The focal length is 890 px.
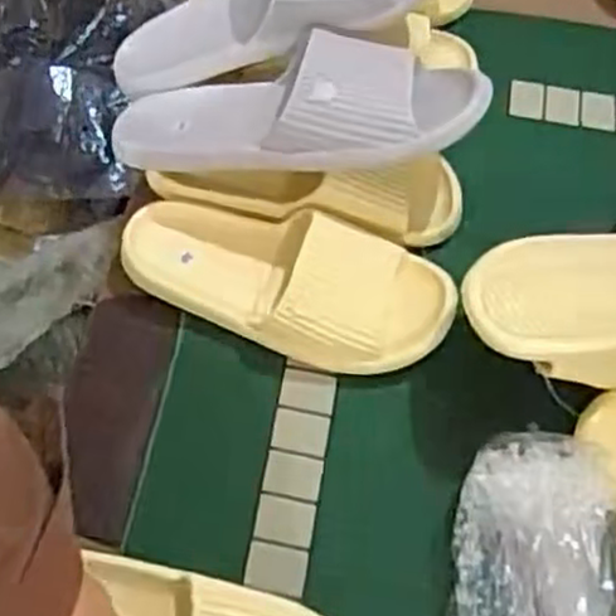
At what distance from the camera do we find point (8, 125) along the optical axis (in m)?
0.924

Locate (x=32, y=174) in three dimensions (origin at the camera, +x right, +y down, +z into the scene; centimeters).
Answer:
(-29.6, -14.3, 92.3)

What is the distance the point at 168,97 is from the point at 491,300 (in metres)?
0.307

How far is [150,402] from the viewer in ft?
2.267

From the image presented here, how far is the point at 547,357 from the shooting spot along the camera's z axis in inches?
23.64

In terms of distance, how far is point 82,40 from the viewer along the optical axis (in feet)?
3.199

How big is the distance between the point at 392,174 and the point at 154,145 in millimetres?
190

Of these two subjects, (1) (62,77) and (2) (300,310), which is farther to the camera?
(1) (62,77)

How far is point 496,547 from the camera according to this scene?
612 mm

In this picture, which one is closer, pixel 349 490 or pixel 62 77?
pixel 349 490

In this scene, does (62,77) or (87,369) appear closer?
(87,369)

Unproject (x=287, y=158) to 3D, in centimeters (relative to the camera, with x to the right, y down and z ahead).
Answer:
(-1.5, -11.1, 64.5)

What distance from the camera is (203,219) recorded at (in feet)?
2.315

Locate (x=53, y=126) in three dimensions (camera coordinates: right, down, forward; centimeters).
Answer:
(-27.3, -19.4, 91.8)

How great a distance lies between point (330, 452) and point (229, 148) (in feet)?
0.768

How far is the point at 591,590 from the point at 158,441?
310mm

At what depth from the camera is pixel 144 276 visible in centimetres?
68.4

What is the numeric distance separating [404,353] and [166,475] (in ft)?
0.654

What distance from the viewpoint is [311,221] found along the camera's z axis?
0.676m

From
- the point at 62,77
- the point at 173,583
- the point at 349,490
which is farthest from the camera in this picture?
the point at 62,77

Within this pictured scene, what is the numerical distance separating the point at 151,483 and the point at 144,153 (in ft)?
0.817

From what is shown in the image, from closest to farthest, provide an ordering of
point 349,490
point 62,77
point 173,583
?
point 173,583
point 349,490
point 62,77

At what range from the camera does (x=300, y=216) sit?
0.684 meters
